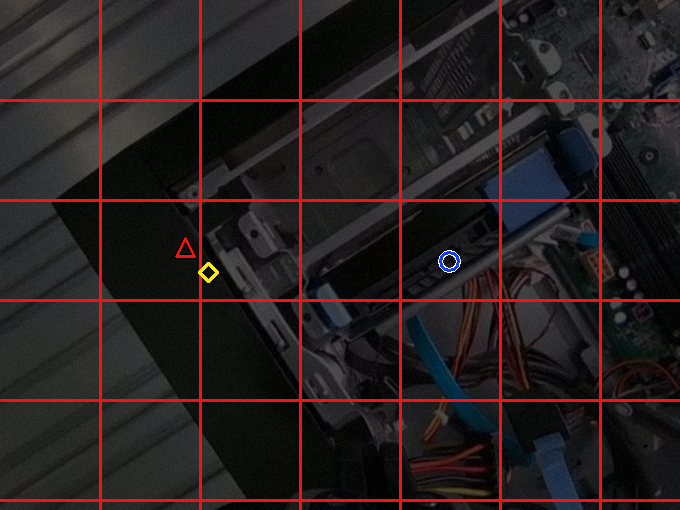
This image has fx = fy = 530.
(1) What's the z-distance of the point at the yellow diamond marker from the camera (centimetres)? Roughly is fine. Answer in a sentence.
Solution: It's roughly 18 cm from the lens.
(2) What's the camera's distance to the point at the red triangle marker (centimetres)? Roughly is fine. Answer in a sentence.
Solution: It's 18 cm away.
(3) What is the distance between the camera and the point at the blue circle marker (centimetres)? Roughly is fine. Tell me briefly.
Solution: Estimated at 20 cm.
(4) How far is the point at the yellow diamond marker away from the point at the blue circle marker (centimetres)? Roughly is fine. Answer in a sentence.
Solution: My estimate is 9 cm.
